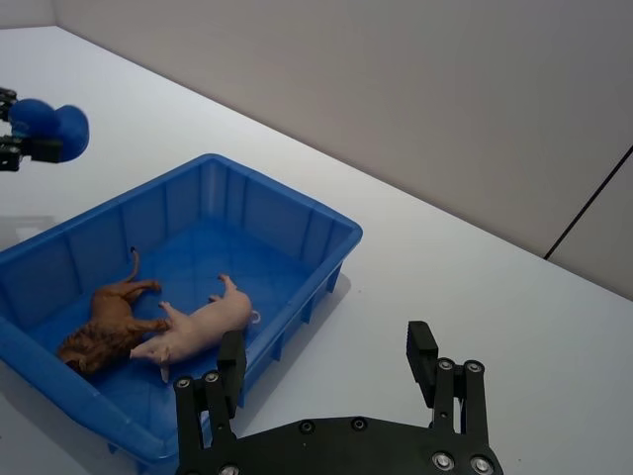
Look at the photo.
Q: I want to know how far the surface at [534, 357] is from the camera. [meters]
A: 0.372 m
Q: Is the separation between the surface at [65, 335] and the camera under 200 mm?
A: no
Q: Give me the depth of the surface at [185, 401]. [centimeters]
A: 13.7 cm
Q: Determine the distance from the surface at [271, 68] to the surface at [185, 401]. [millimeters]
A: 538 mm
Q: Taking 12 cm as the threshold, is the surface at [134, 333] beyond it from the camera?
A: yes
